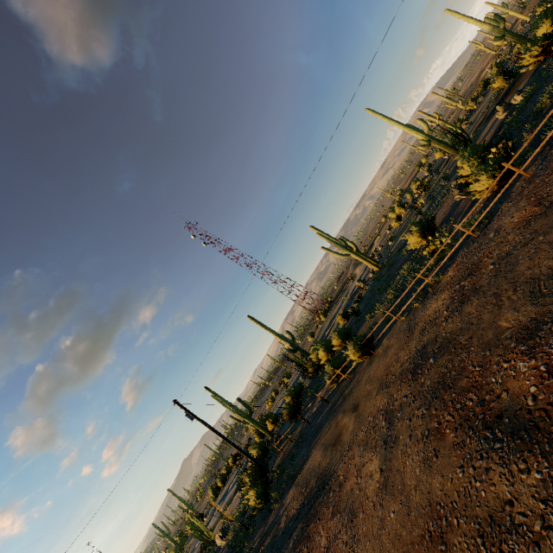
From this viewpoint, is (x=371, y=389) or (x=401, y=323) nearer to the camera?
(x=371, y=389)

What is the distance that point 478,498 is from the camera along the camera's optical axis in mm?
4484

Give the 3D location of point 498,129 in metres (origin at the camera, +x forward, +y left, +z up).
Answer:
(20.20, -16.19, 10.76)

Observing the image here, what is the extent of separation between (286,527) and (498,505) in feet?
36.1

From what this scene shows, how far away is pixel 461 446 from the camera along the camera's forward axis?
213 inches

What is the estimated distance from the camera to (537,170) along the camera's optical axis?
981cm

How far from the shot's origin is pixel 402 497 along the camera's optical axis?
241 inches

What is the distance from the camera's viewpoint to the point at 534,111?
13.7 m

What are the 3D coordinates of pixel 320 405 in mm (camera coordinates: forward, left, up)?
(19047, -3065, -8898)

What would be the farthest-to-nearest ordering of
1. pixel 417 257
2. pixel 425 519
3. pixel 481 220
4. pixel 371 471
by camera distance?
pixel 417 257, pixel 481 220, pixel 371 471, pixel 425 519

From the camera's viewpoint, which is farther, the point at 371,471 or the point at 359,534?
the point at 371,471

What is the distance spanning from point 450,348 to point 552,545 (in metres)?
5.06

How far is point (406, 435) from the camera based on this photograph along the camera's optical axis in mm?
7387

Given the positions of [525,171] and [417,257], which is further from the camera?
[417,257]

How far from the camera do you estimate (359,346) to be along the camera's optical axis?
15.2m

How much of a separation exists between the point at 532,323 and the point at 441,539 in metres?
4.31

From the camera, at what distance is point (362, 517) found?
7129 millimetres

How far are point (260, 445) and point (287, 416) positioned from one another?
6.23 metres

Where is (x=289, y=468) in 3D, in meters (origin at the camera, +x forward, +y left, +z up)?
(16.67, -0.81, -11.59)

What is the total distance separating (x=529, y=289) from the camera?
6.23 meters

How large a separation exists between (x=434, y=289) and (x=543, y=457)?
362 inches

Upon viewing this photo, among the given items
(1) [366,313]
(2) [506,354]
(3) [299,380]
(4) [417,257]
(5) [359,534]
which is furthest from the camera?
(3) [299,380]

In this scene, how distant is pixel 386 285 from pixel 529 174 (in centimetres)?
1292
